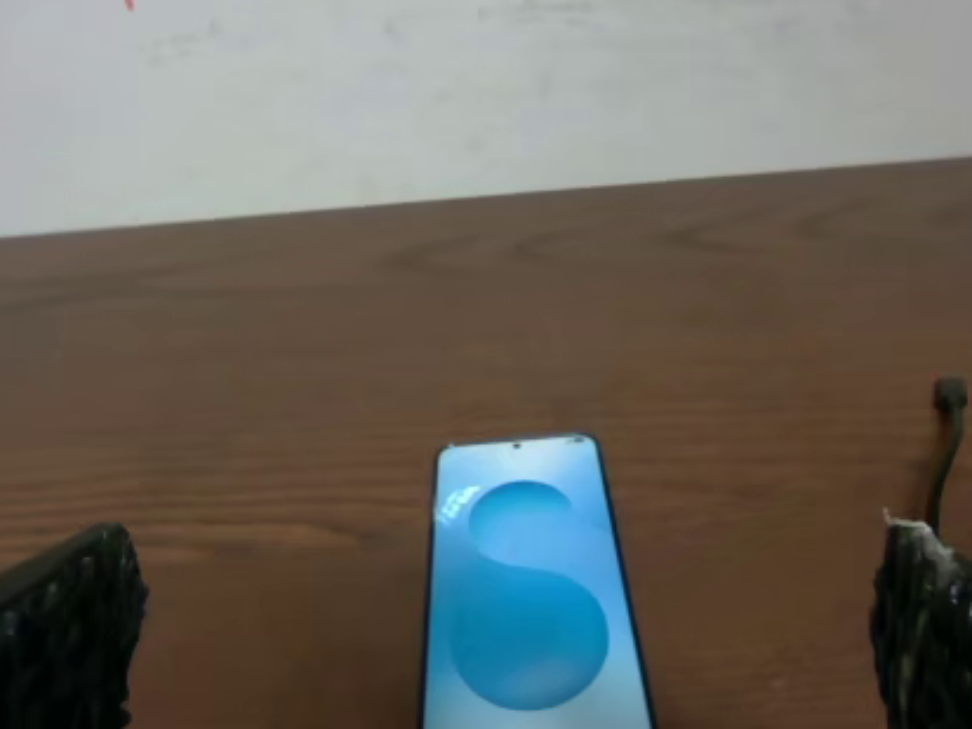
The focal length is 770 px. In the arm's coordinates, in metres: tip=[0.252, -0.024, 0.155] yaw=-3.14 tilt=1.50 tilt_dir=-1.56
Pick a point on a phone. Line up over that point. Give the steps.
Phone: pixel (533, 666)
Spot straight below the gripper: below the picture
Gap right in the picture ~ -0.003 m
Gap up in the picture ~ 0.095 m
Picture right, in the arm's axes = (cos(yaw), sin(yaw)) = (cos(-3.14), sin(-3.14)) = (-1.000, -0.002)
Picture up, in the arm's axes = (-sin(yaw), cos(yaw)) = (0.002, -1.000)
Move = gap right * picture right + gap up * picture up = -0.003 * (-1.000, -0.002) + 0.095 * (0.002, -1.000) = (0.003, -0.095) m
Target = tip + move = (0.252, -0.024) + (0.003, -0.095) = (0.255, -0.119) m
Distance to move = sqrt(0.003**2 + (-0.095)**2) = 0.095 m
Already lined up (within 0.02 m)? 0.095 >= 0.02, so no
